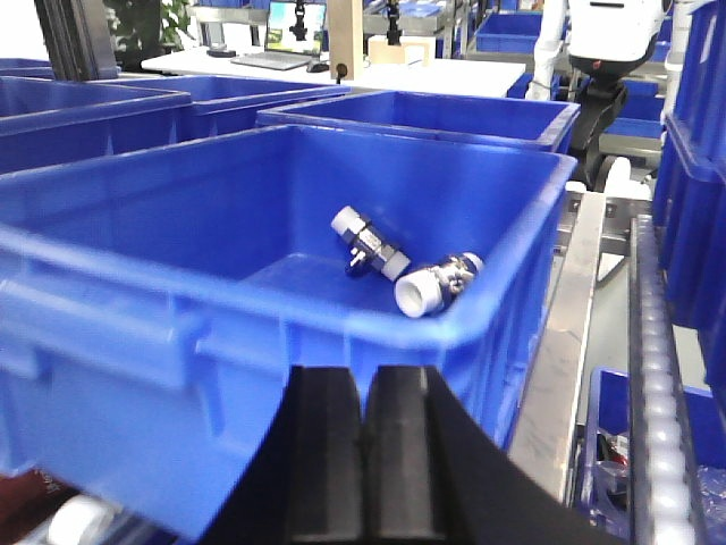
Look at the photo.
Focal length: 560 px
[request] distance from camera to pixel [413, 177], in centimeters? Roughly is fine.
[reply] 60 cm.
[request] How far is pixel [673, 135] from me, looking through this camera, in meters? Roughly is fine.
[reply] 0.72 m.
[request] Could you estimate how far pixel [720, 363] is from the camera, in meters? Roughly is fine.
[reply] 0.47 m.
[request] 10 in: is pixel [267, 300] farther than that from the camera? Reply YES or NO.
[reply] NO.
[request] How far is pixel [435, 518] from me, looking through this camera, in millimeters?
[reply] 78 mm.
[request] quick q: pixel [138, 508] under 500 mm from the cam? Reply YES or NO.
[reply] YES.
